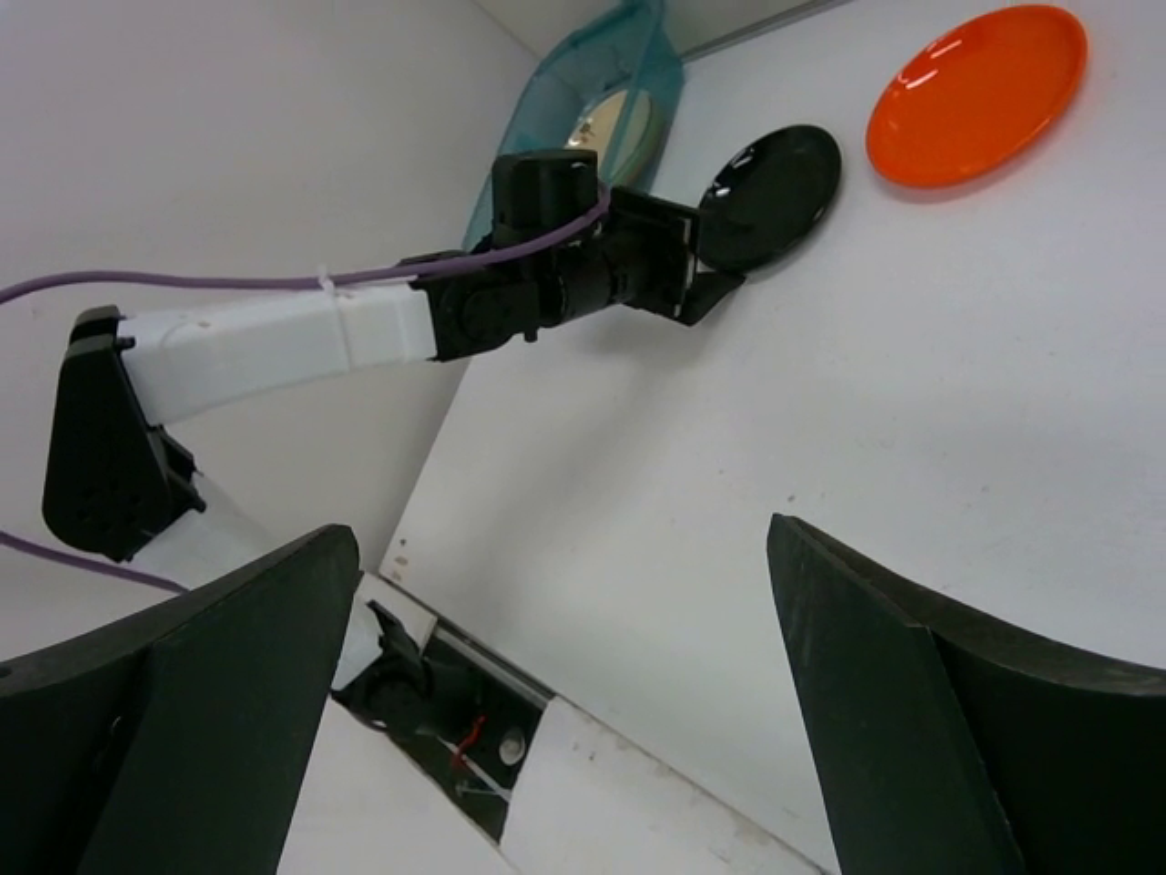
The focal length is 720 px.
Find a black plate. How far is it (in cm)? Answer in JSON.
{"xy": [775, 190], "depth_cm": 63.9}
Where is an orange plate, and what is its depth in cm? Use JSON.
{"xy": [977, 95], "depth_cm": 52.7}
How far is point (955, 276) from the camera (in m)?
0.489
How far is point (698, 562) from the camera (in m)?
0.550
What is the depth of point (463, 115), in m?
0.939
